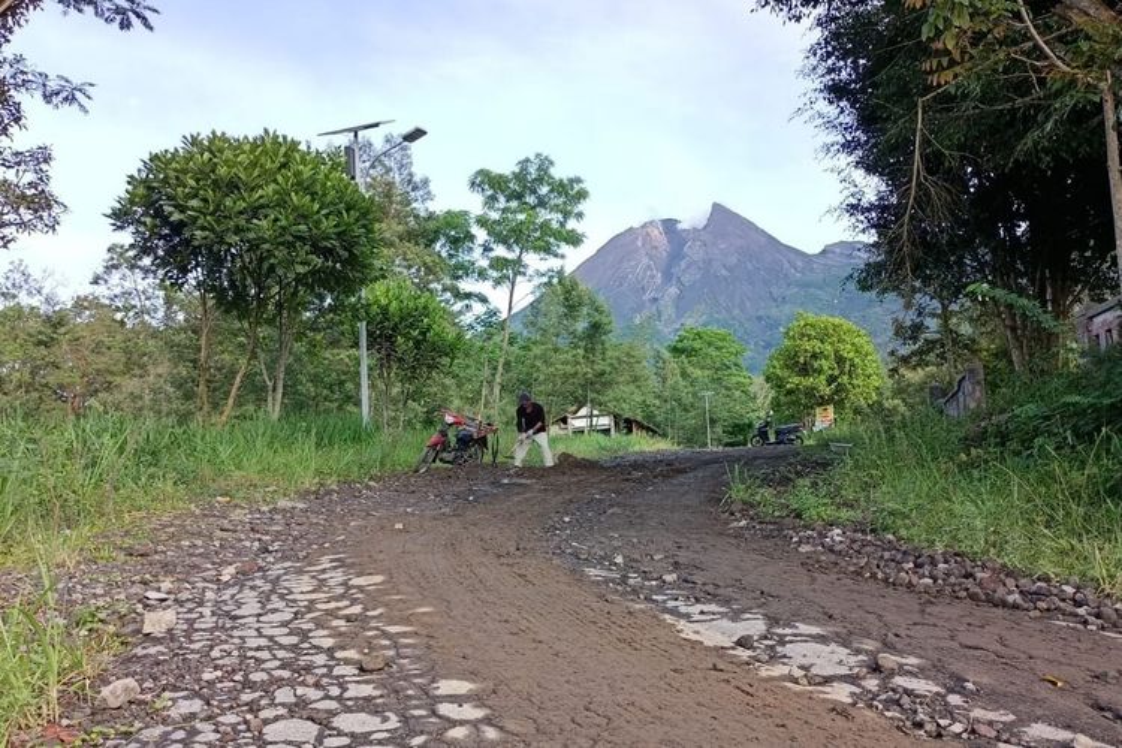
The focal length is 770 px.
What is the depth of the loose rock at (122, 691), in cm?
271.2
